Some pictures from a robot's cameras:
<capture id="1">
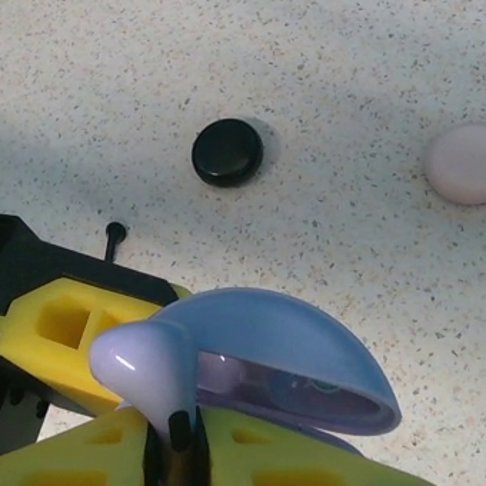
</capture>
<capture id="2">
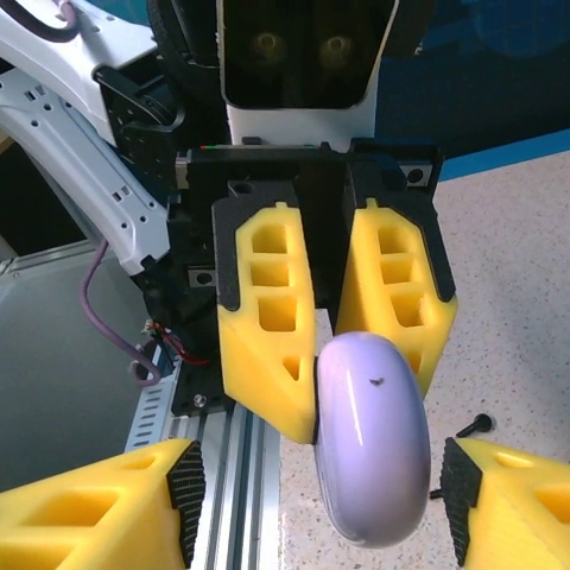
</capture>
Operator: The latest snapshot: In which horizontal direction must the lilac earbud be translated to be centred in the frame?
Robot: Left
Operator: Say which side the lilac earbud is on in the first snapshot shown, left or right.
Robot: Left
